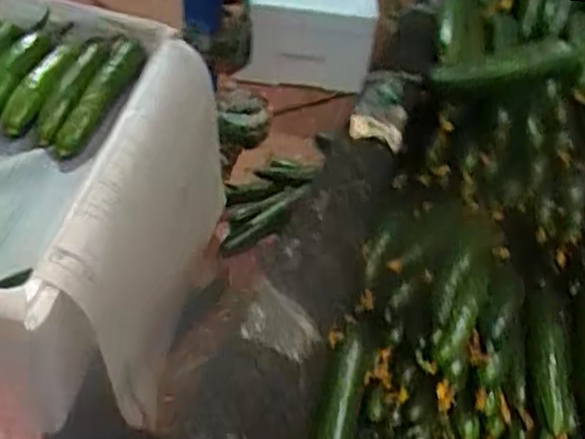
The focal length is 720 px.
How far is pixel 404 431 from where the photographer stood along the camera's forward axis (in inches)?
25.53

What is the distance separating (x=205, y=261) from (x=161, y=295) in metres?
0.089

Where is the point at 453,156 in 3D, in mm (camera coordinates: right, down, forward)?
(161, -62, 713)

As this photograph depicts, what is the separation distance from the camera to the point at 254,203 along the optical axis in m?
1.086

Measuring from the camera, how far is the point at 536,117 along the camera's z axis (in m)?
0.668

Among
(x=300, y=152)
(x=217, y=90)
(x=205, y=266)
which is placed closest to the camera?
(x=217, y=90)

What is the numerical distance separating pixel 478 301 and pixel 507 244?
116 mm

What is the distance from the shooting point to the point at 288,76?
113.9cm

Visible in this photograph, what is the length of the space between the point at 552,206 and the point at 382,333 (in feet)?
0.682

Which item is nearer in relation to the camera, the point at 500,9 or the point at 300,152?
the point at 500,9

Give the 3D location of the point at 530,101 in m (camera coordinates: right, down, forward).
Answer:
(0.223, -0.111, 0.669)

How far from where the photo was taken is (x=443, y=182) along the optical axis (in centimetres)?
74.9

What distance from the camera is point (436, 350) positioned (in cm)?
60.4

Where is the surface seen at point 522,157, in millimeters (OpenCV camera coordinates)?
(219, -59, 679)

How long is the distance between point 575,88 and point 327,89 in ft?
2.059

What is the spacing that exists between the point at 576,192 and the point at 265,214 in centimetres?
51.1

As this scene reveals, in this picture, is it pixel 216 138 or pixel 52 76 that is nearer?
pixel 52 76

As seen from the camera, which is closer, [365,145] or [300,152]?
[365,145]

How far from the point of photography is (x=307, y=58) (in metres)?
1.050

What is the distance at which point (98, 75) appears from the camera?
574 millimetres

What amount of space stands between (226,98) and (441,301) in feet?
1.362

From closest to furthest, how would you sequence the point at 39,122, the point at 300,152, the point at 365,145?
the point at 365,145 < the point at 39,122 < the point at 300,152

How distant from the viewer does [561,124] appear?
0.655 m
